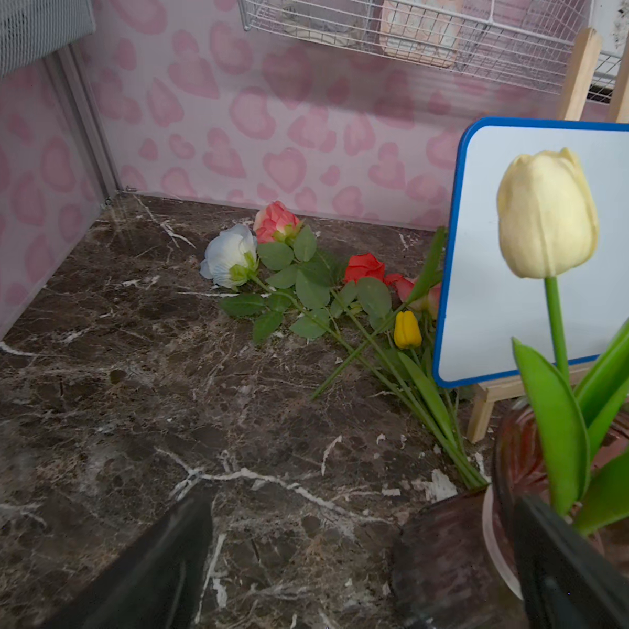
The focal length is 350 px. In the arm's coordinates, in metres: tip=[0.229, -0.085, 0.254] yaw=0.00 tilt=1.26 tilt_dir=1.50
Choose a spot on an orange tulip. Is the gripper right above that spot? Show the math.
Orange tulip: pixel (408, 330)
Where the gripper would land: (295, 624)
Error right in the picture ≈ 0.104 m
Error up in the picture ≈ 0.262 m
Picture right, in the arm's axes = (cos(yaw), sin(yaw)) = (cos(0.00), sin(0.00)) = (1.000, 0.000)
Picture up, in the arm's axes = (-sin(yaw), cos(yaw)) = (0.000, 1.000)
Move = error right × picture right + error up × picture up = 0.104 × (1.000, 0.000) + 0.262 × (0.000, 1.000) = (0.104, 0.262) m
Goal = tip + move = (0.229, -0.085) + (0.104, 0.262) = (0.333, 0.177) m
Length of the move = √(0.104² + 0.262²) = 0.282 m
Lined up (within 0.02 m)? 0.282 ≥ 0.02, so no
